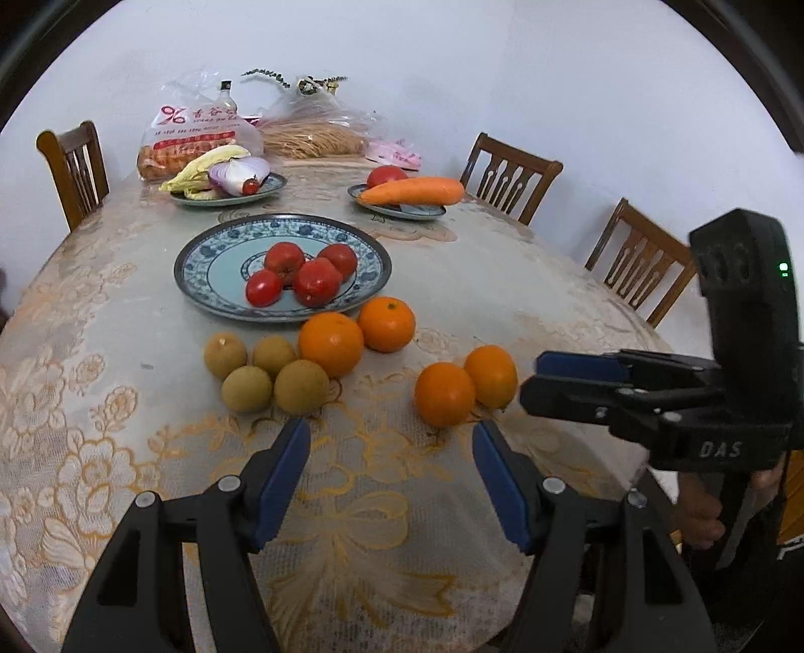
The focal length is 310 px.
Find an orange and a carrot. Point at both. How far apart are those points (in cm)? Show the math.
Orange: pixel (330, 338), depth ≈ 15.3 cm
Carrot: pixel (417, 189), depth ≈ 37.9 cm
Offset across the image ≈ 21.7 cm
Depth offset = 37.9 - 15.3 = 22.6 cm
Total distance = √(offset across the image² + depth offset²) = √(21.7² + 22.6²) = 31.3 cm
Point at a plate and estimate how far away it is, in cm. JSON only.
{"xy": [213, 268], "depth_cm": 21.6}
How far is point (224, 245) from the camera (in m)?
0.242
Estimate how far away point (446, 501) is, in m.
0.129
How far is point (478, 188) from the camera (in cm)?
119.5
